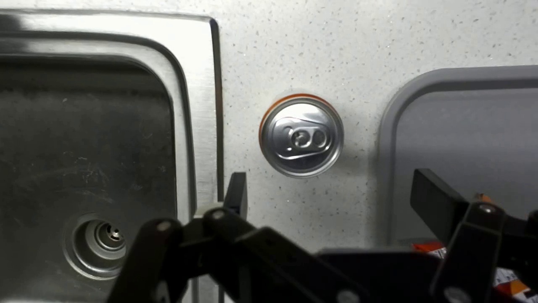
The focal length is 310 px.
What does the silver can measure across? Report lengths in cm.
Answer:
5.5 cm
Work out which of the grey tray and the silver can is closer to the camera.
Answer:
Closer: the silver can
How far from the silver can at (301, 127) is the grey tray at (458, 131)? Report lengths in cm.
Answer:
My estimate is 18.6 cm.
